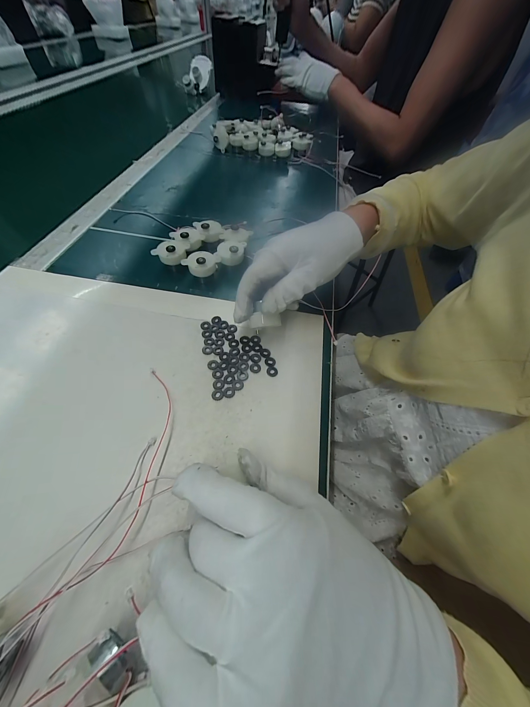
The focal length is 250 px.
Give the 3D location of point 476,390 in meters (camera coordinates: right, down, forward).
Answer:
(0.161, 0.028, 0.188)

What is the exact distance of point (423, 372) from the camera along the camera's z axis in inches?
9.21

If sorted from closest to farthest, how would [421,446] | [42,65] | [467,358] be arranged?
[467,358] → [421,446] → [42,65]

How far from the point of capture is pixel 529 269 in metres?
0.171

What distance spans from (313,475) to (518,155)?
12.25 inches

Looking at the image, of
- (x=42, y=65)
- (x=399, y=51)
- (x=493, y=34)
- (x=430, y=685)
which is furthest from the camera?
(x=42, y=65)

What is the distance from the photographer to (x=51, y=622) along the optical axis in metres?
0.142

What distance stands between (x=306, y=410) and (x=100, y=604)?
0.591 ft

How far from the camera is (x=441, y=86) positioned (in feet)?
1.734

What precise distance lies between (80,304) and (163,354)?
0.407ft

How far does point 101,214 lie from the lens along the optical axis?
362 millimetres

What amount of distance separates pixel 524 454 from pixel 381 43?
1.113 meters

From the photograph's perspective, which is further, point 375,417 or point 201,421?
point 375,417

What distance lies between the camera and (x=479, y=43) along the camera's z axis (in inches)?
19.27

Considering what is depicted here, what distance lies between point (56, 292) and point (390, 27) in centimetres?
110.5

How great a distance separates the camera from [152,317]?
269 millimetres

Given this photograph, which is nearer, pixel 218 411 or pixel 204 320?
pixel 218 411

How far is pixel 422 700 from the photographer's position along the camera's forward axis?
0.358ft

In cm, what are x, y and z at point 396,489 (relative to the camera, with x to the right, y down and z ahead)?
(15.5, 16.1, 29.1)

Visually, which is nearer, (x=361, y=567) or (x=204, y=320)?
(x=361, y=567)

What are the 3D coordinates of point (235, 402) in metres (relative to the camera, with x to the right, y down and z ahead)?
(-0.026, 0.043, 0.220)

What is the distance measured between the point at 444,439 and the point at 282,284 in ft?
0.633

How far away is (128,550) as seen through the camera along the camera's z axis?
0.159 m
